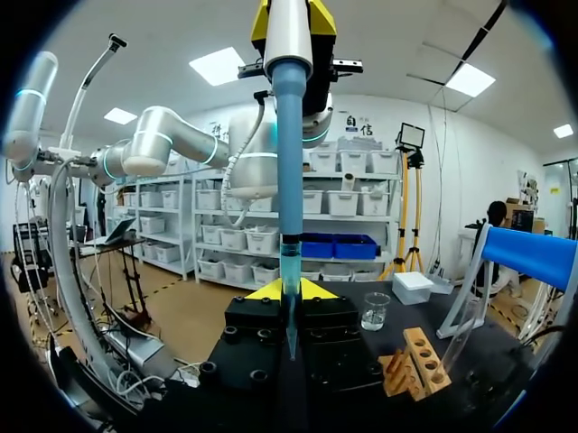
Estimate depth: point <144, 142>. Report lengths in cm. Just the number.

34.0

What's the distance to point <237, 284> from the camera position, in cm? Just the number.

205.0

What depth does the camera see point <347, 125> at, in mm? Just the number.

2265

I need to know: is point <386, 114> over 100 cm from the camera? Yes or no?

Yes

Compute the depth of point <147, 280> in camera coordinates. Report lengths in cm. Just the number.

191.4

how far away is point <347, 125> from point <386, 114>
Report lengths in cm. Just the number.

61.8

